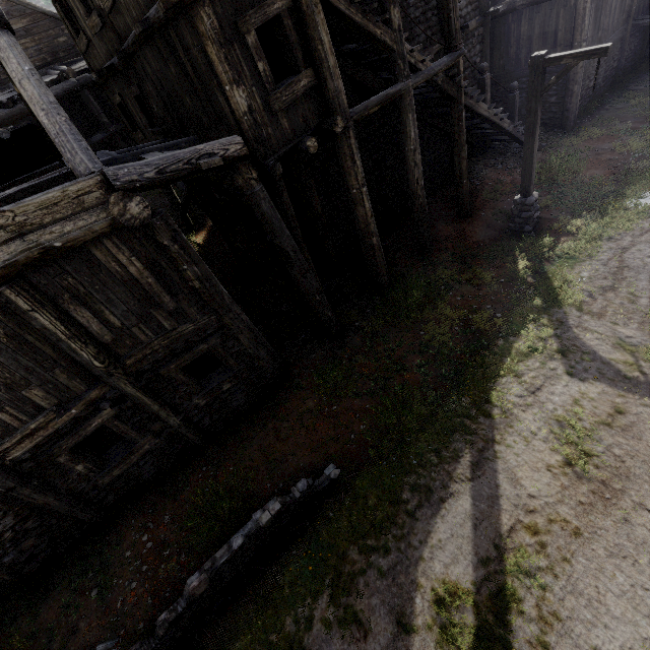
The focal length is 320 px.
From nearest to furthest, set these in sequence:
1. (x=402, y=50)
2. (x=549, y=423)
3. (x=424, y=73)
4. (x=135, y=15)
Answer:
(x=549, y=423)
(x=135, y=15)
(x=402, y=50)
(x=424, y=73)

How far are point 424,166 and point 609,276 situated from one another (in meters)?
7.82

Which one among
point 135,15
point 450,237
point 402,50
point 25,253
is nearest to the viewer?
point 25,253

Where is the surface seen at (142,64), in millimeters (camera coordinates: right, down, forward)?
(-4536, -6481, 8086)

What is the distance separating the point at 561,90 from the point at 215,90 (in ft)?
51.6

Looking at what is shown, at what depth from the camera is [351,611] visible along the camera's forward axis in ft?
15.9

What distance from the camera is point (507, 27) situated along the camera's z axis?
14359mm

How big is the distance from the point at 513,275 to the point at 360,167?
536 centimetres

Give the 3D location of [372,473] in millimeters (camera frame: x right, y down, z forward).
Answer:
(933, 2940, 6422)

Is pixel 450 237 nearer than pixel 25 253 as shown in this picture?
No

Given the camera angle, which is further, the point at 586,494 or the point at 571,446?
the point at 571,446

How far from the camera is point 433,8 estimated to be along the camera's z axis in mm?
10828

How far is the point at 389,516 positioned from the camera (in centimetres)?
568

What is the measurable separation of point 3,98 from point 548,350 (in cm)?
2390

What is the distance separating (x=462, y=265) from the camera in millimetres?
10391

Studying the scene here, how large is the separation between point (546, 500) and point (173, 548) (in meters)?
6.86

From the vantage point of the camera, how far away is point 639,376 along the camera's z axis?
20.7 ft

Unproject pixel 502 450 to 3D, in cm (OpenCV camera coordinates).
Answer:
(326, 231, 598)

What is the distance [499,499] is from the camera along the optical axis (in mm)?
5418

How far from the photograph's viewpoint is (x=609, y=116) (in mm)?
14469

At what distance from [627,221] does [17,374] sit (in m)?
15.0

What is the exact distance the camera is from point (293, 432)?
7.62 metres

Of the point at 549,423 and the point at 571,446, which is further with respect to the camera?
the point at 549,423
